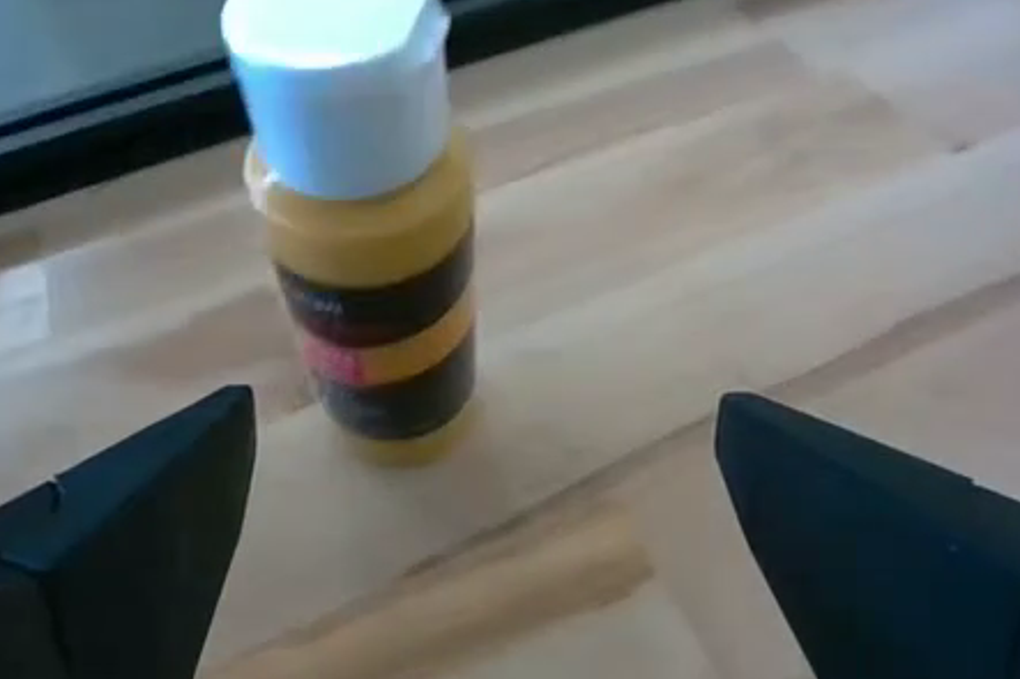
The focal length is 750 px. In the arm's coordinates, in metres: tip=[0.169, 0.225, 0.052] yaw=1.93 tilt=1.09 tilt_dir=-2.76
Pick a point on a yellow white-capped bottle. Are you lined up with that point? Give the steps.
Yellow white-capped bottle: pixel (360, 192)
Going straight down, the gripper lands at: (482, 555)
Offset right in the picture ≈ -0.016 m
Offset up in the picture ≈ 0.016 m
Picture right, in the arm's axes = (cos(yaw), sin(yaw)) = (cos(1.93), sin(1.93)) = (-0.352, 0.936)
Picture up, in the arm's axes = (-sin(yaw), cos(yaw)) = (-0.936, -0.352)
Move = offset right × picture right + offset up × picture up = -0.016 × (-0.352, 0.936) + 0.016 × (-0.936, -0.352) = (-0.009, -0.021) m
Goal = tip + move = (0.169, 0.225) + (-0.009, -0.021) = (0.160, 0.204) m
Length of the move = √((-0.009)² + (-0.021)²) = 0.023 m
Lined up (within 0.02 m)? 0.023 ≥ 0.02, so no
